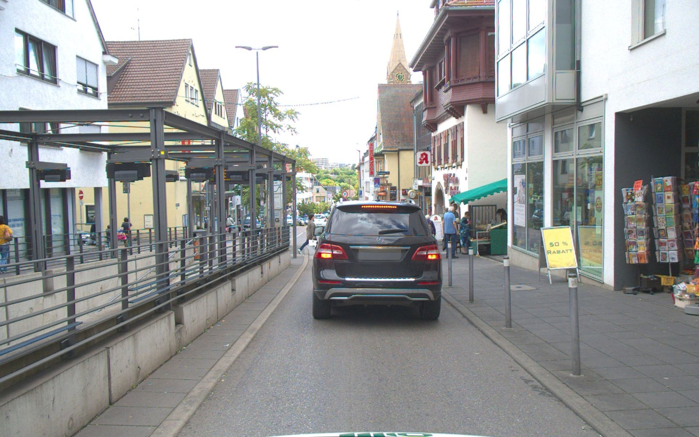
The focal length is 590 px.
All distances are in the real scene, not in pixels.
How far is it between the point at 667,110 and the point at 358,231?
21.0ft

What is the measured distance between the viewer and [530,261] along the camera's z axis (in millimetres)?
15663

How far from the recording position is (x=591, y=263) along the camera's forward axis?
1231 centimetres

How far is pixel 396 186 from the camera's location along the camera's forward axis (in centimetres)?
5887

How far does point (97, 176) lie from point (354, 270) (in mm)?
22432

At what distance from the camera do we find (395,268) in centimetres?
800

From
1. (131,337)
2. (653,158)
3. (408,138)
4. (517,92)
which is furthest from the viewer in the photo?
(408,138)

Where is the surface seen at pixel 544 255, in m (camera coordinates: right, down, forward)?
(4.12, 0.83, 12.80)

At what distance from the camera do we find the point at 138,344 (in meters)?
5.16

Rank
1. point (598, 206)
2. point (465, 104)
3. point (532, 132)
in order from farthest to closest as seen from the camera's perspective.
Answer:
point (465, 104) → point (532, 132) → point (598, 206)

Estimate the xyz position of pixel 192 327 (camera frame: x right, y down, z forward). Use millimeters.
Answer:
(-1898, 1250, 6863)

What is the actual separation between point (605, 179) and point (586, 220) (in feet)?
4.72

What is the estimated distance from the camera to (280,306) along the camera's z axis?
1011cm

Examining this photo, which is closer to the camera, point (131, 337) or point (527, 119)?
point (131, 337)

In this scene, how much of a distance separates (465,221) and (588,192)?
10232 millimetres

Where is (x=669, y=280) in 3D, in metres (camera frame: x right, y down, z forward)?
(5.47, 1.08, 10.23)

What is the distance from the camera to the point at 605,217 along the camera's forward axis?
11.1m

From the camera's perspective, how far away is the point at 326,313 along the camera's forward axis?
339 inches

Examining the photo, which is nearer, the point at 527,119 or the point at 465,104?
the point at 527,119

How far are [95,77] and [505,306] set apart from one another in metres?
23.9

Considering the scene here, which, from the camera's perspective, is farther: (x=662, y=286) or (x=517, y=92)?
(x=517, y=92)

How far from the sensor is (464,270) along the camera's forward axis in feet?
52.5

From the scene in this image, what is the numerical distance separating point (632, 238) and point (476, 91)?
13.5 meters
